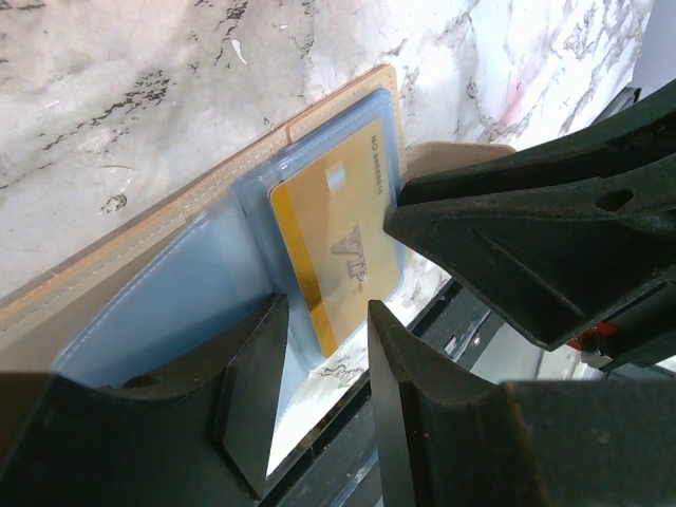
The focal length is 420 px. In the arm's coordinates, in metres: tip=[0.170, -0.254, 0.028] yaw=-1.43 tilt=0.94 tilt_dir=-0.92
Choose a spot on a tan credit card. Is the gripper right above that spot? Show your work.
Tan credit card: at (330, 208)
Where the gripper would land: (308, 303)
Offset right in the picture: about 0.011 m
Offset up in the picture: about 0.034 m
Picture right, in the arm's axes = (cos(yaw), sin(yaw)) = (cos(-1.43), sin(-1.43)) = (0.140, -0.990)
Picture up, in the arm's axes = (-sin(yaw), cos(yaw)) = (0.990, 0.140)
Move = offset right * picture right + offset up * picture up = 0.011 * (0.140, -0.990) + 0.034 * (0.990, 0.140) = (0.035, -0.006) m
New position = tip + move = (0.170, -0.254) + (0.035, -0.006) = (0.205, -0.260) m
Length of the move = sqrt(0.035^2 + (-0.006)^2) = 0.036 m
Lined up (within 0.02 m)? 0.036 >= 0.02, so no
